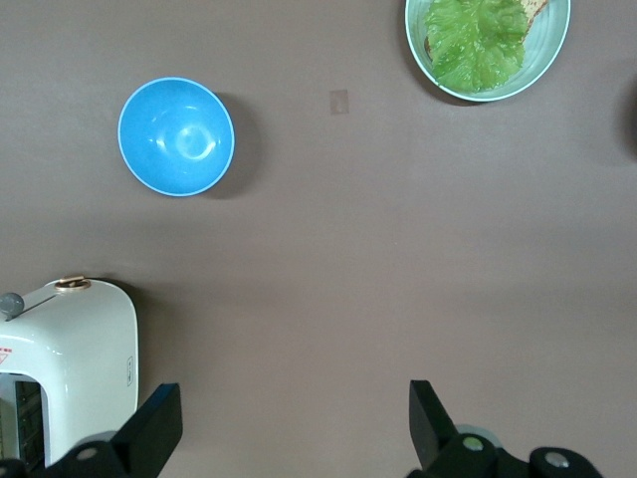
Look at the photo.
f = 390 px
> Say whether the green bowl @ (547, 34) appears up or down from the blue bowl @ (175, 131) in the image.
up
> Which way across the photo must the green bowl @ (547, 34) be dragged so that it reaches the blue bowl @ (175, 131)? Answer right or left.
left
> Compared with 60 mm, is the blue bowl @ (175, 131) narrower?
No
